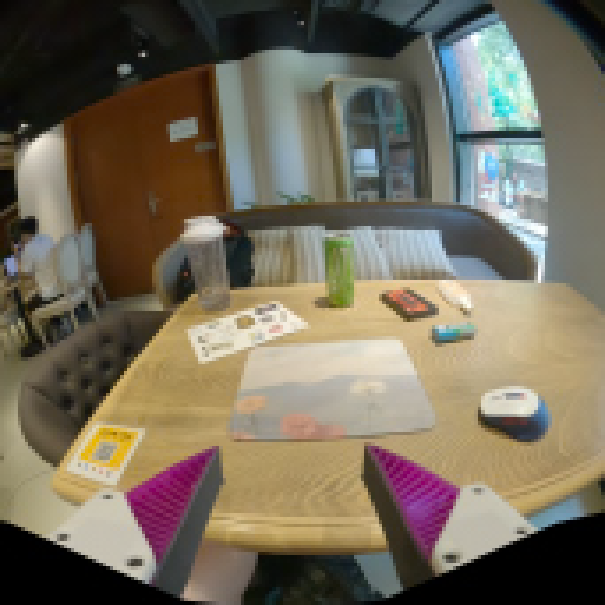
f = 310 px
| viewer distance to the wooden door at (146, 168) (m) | 2.82 |
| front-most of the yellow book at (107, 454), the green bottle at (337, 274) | yellow book |
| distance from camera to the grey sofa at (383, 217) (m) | 1.59 |
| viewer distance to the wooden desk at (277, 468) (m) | 0.30 |
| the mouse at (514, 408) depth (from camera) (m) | 0.29 |
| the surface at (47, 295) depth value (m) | 1.98 |
